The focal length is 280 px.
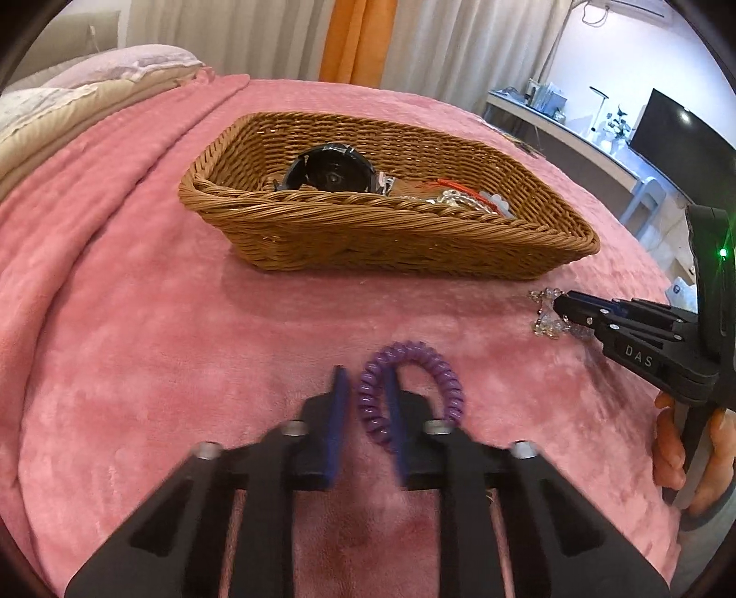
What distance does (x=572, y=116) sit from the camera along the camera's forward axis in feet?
4.484

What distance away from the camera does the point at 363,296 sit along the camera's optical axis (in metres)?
0.157

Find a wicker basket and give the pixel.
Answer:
(322, 230)

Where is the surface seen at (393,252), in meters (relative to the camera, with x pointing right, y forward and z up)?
(0.014, 0.150, 0.028)

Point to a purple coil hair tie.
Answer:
(442, 377)

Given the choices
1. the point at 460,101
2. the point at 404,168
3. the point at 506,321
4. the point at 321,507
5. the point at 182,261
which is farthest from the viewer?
the point at 460,101

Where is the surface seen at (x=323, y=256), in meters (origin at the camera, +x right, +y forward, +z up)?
(-0.024, 0.148, 0.026)

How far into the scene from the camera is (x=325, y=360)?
12.7cm

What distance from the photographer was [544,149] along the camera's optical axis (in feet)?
5.152

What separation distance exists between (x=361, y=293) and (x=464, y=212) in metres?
0.070

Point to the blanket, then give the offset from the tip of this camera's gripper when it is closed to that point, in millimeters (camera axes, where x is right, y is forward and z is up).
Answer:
(138, 322), offset (-120, -18, 25)

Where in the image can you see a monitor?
(681, 138)

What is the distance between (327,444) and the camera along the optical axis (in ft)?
0.231

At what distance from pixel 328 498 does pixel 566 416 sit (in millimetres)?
136

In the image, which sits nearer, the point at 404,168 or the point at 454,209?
the point at 454,209

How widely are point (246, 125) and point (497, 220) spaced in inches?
7.83

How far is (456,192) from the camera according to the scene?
0.727ft

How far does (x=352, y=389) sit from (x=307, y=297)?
5.5cm

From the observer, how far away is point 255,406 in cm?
10.5

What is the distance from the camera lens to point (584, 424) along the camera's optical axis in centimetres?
12.3

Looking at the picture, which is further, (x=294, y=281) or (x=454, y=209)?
(x=294, y=281)
